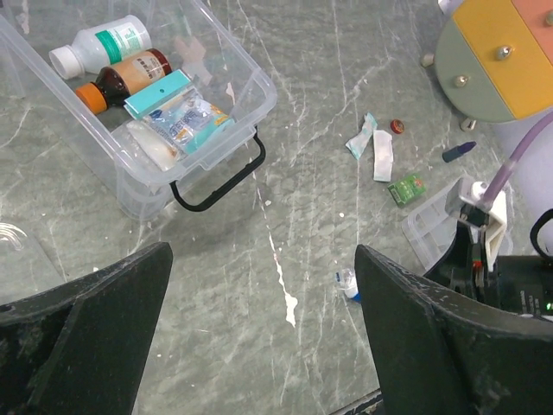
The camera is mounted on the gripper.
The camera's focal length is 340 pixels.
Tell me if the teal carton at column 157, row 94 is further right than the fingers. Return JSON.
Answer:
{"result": false}
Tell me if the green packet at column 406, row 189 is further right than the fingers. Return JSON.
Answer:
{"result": true}
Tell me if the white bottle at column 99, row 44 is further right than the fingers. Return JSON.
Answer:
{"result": false}
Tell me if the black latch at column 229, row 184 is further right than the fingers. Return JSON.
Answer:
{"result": false}
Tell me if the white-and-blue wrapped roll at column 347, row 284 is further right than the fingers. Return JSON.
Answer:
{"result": true}
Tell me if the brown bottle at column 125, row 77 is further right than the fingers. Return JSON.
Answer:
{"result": false}
